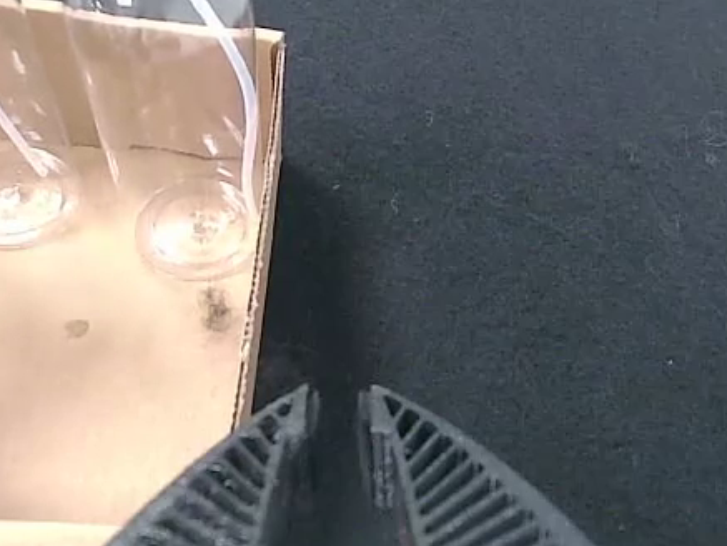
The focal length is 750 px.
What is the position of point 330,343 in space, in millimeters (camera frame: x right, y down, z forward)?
(-12, 25, 264)

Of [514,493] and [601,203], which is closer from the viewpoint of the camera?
[514,493]

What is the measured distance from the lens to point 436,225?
0.296 m

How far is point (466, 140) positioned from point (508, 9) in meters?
0.090

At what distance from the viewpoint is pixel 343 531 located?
0.229 m

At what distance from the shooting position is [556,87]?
0.344 m

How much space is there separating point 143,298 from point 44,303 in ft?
0.109

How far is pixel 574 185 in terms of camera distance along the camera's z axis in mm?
311

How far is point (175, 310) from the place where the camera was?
0.897ft

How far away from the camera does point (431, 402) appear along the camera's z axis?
0.253 metres

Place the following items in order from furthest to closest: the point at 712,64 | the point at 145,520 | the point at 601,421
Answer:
1. the point at 712,64
2. the point at 601,421
3. the point at 145,520

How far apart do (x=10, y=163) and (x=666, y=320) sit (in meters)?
0.244

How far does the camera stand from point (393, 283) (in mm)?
279

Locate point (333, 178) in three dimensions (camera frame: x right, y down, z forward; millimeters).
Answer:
(-12, -38, 307)

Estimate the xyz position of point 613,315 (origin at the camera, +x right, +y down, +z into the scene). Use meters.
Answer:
(0.093, 0.016, 0.276)

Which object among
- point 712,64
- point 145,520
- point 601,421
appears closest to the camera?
point 145,520

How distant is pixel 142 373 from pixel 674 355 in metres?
0.188

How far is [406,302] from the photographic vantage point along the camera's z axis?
275 mm

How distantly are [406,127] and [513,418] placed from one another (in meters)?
0.137

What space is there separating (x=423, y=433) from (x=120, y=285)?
184mm

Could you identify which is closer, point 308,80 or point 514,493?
point 514,493

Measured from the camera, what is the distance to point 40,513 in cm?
22.9
